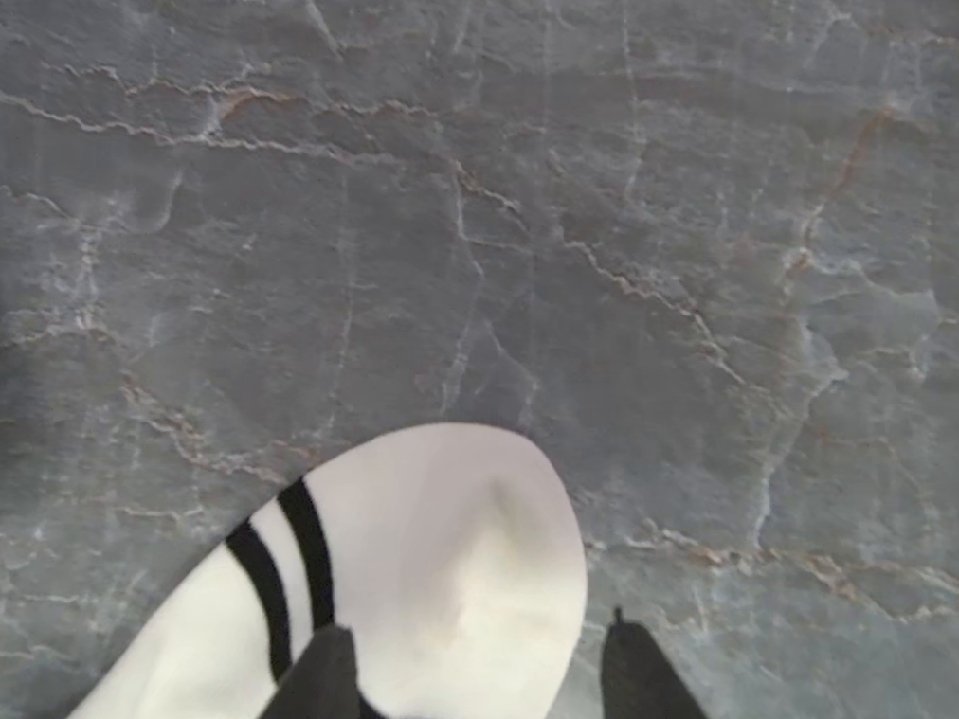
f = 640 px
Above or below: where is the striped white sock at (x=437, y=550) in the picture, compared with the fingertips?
above
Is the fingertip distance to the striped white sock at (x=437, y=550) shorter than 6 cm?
yes
